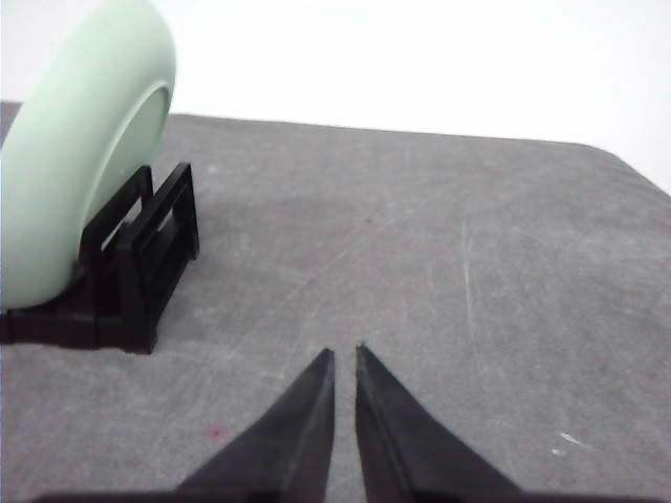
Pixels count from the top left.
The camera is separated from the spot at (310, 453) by 81 millimeters.
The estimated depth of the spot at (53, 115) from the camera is 207 millimeters.
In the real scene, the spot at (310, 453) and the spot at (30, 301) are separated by 241 millimeters, point to point.
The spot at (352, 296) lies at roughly 360 millimeters from the camera.
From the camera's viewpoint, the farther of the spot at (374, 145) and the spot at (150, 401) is the spot at (374, 145).
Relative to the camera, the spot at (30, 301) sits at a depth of 258 millimeters.
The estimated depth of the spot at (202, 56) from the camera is 658 millimeters.
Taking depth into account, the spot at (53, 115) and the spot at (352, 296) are 222 millimeters apart.
